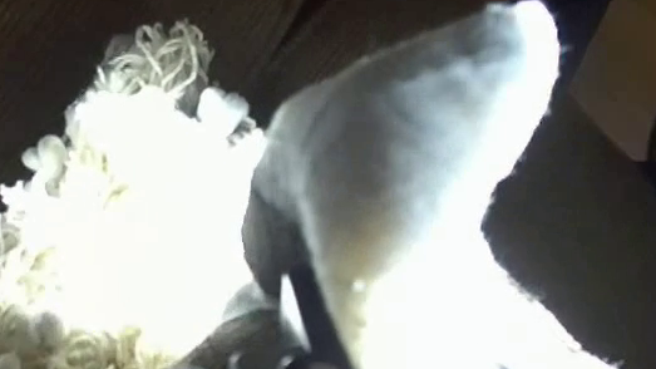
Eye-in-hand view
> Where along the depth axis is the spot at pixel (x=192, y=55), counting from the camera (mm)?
The spot at pixel (x=192, y=55) sits about 336 millimetres away.
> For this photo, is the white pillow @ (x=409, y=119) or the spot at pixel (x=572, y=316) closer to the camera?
That's the white pillow @ (x=409, y=119).
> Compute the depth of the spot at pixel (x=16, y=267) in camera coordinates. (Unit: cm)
The spot at pixel (x=16, y=267) sits about 29.6 centimetres away.
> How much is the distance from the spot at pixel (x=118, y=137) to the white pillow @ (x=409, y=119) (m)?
I get 0.197 metres.
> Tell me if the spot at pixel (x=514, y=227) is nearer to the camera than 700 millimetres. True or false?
True.
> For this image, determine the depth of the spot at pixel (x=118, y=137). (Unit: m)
0.314 metres from the camera.
